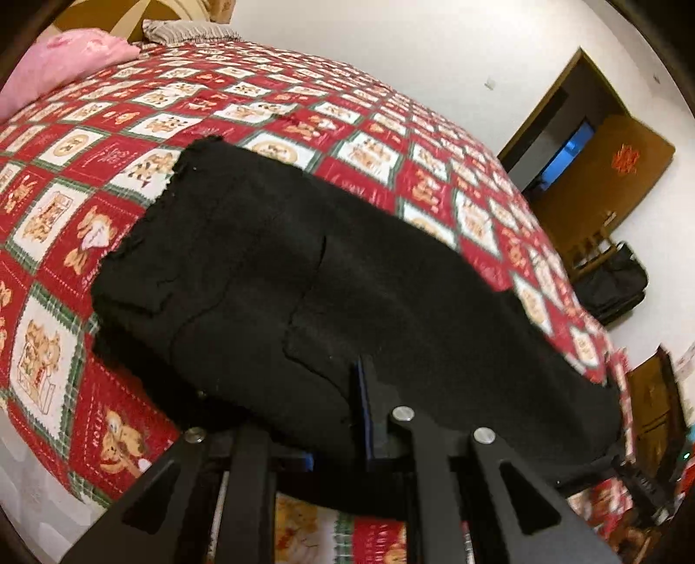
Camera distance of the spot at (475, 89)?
Estimated at 1430 millimeters.
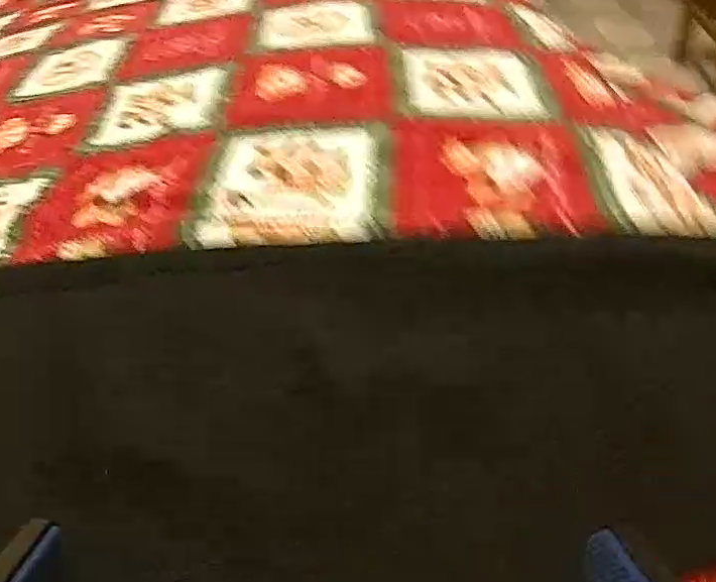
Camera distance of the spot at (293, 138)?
Estimated at 333 millimeters.
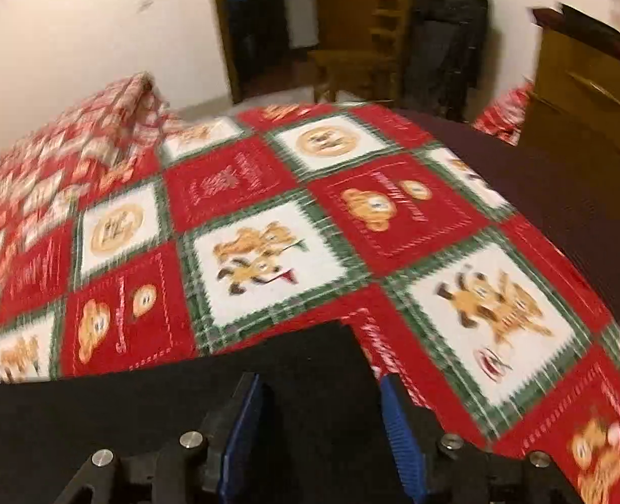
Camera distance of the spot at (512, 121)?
Estimated at 708 millimeters.
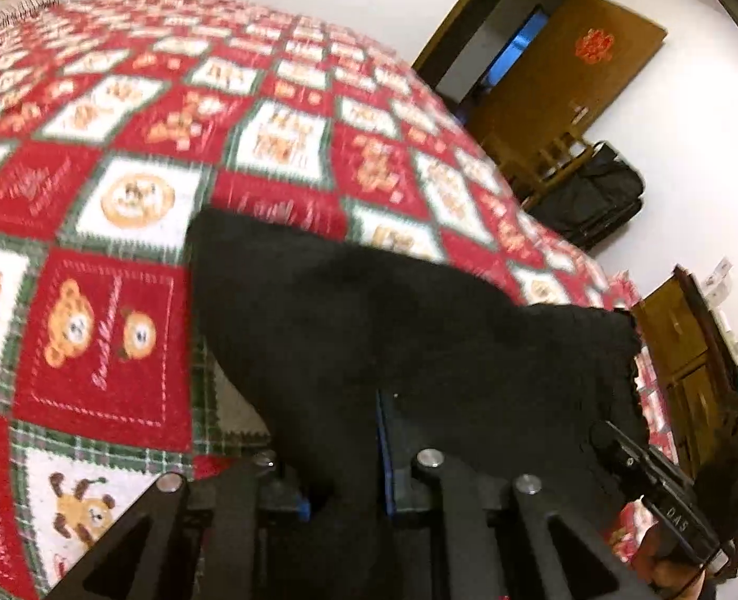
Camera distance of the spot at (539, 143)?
Estimated at 1747 millimeters.
